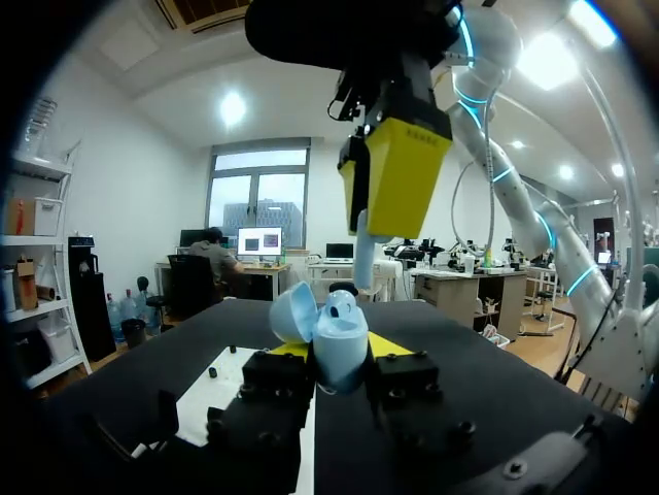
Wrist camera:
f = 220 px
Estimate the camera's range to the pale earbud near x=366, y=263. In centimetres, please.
8.0 cm
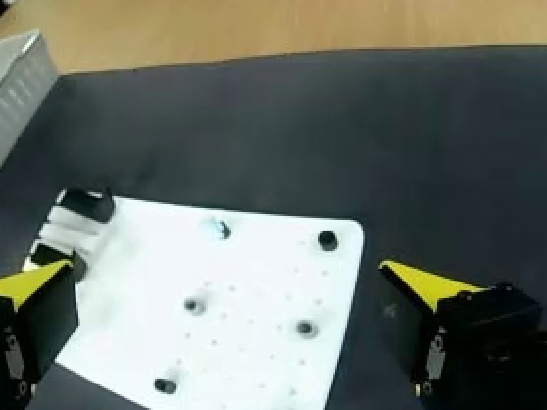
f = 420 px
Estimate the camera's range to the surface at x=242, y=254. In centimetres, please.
29.7 cm
